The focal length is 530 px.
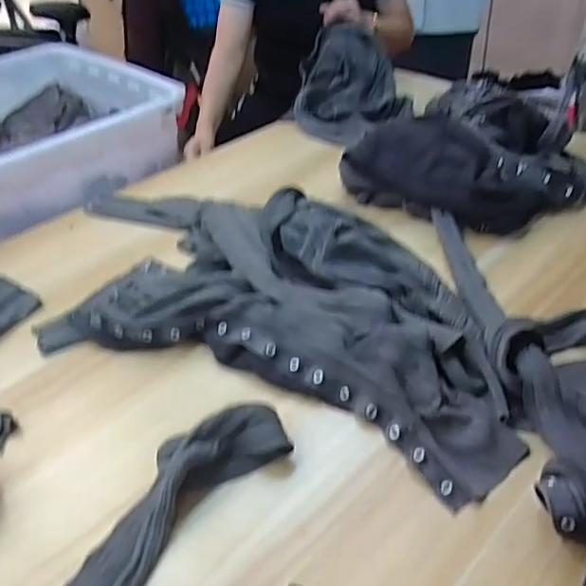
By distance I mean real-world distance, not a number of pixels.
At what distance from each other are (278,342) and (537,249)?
403mm

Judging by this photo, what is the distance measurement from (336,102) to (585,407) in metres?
0.808

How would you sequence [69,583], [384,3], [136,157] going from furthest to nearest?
[136,157], [384,3], [69,583]

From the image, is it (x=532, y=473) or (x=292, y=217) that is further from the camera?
(x=292, y=217)

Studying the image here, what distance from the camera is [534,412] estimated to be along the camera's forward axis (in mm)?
515

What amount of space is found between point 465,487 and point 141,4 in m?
2.270

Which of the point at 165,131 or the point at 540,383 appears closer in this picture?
the point at 540,383

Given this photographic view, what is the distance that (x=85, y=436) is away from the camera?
0.555m

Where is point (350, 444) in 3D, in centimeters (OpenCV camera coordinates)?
(5.7, 14.9, 52.7)

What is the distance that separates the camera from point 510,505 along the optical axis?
0.468 metres

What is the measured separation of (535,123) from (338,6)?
576 millimetres

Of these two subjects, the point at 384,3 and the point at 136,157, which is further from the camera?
the point at 136,157

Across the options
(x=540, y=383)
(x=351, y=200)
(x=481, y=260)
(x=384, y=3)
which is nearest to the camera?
(x=540, y=383)

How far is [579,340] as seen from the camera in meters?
0.599

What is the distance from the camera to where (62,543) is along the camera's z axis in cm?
46.9

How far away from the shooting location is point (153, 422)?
0.559m

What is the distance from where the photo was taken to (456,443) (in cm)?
50.4

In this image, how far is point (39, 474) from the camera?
52.9 centimetres

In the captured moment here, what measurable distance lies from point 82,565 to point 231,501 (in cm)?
13.5

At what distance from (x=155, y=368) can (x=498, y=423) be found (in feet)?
1.234

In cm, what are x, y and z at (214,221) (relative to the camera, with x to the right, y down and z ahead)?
(-11.3, -10.3, 76.8)

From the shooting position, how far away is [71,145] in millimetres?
1468

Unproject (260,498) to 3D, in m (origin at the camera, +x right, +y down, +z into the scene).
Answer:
(-0.030, 0.190, 0.495)
